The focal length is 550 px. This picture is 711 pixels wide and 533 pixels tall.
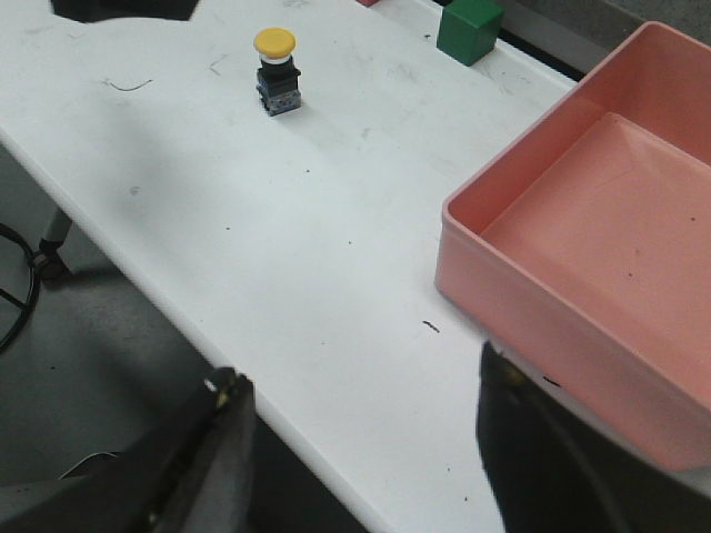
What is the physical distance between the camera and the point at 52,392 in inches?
43.51

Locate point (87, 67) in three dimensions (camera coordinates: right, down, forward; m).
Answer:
(-0.277, -0.195, 0.577)

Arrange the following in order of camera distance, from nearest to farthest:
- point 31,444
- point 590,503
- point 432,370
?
point 590,503
point 432,370
point 31,444

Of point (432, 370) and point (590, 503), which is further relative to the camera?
point (432, 370)

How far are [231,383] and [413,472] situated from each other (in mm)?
311

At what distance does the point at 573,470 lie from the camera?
7.2 cm

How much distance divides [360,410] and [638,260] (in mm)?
274

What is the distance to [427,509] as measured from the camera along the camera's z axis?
1.200 ft

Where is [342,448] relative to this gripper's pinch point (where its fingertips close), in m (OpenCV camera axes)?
(-0.010, 0.104, 0.268)

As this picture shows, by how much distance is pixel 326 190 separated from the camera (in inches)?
20.01

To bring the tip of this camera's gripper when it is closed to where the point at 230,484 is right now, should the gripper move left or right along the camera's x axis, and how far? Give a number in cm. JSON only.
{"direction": "left", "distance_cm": 2.5}

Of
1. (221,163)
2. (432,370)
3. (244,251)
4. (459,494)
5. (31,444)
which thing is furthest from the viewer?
(31,444)

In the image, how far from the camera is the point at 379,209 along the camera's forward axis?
1.640ft

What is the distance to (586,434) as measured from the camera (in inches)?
3.22

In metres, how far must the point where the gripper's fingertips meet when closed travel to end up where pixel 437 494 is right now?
0.292

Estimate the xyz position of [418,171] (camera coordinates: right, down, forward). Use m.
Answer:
(0.064, -0.079, 0.527)

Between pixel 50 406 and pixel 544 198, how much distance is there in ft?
3.381

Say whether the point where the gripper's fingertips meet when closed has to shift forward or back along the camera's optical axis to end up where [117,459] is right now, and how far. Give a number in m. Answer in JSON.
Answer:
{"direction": "back", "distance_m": 0.039}

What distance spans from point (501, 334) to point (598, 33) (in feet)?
1.098

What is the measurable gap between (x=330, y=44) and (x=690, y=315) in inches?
17.67

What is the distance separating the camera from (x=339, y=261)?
467mm

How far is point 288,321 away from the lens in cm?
43.4

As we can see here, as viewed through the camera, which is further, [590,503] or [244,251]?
[244,251]

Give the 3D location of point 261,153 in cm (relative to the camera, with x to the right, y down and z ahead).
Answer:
(-8.7, -9.6, 52.8)

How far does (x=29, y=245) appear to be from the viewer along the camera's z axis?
1256 mm

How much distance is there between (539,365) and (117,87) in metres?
0.483
